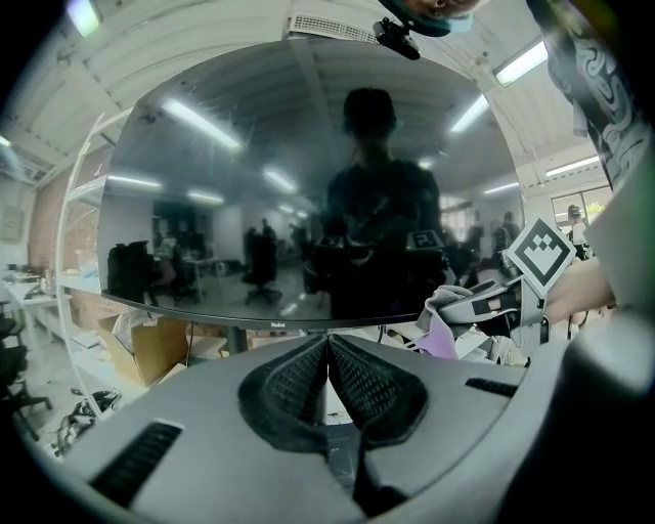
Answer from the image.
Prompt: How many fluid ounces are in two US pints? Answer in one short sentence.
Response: Two US pints contain 32 US fluid ounces.

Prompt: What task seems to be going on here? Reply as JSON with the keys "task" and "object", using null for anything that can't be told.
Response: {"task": "possibly wiping the screen with a cloth", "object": "monitor"}

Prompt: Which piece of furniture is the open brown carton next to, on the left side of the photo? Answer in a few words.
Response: The white shelving rack

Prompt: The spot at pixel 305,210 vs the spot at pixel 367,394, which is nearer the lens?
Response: the spot at pixel 367,394

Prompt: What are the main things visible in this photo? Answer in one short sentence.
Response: There is a large dark monitor, a gripper, a cardboard box, white shelving, office chairs, ceiling lights and a person with a black-and-white marker near their arm.

